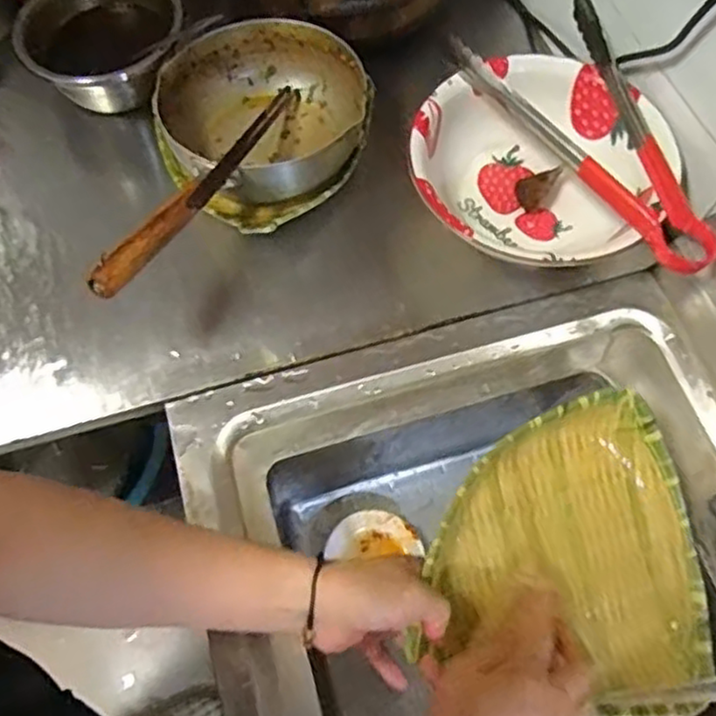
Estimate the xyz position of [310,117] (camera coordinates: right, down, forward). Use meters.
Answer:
(-0.051, -0.259, 0.731)

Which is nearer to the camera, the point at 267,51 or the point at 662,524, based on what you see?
the point at 662,524

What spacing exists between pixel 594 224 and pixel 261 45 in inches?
14.99

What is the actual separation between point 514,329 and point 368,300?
0.135 m

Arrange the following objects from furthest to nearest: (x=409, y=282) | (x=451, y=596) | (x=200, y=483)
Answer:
(x=200, y=483) → (x=409, y=282) → (x=451, y=596)

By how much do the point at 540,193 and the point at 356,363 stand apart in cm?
23.3

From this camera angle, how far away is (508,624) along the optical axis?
0.512 meters

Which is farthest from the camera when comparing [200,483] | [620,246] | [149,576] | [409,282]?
[200,483]

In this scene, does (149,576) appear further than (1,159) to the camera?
No

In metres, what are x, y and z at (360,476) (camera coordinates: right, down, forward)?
(0.002, 0.120, 0.742)

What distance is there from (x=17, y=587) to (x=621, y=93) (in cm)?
63.3

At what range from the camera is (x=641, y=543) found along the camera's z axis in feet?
1.803

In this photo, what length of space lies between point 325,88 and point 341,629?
1.742 ft

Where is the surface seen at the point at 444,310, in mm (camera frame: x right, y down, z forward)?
(79, -44, 646)

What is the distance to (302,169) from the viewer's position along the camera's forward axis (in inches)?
24.66

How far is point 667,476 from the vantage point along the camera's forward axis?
0.541 m

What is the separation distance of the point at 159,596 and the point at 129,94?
1.659 feet

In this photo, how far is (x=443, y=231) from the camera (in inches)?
27.37

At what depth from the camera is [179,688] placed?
126.7 cm

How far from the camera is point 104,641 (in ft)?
4.051

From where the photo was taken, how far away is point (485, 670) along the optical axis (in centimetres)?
45.8

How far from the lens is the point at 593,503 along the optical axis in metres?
0.548

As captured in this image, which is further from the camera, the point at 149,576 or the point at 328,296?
the point at 328,296
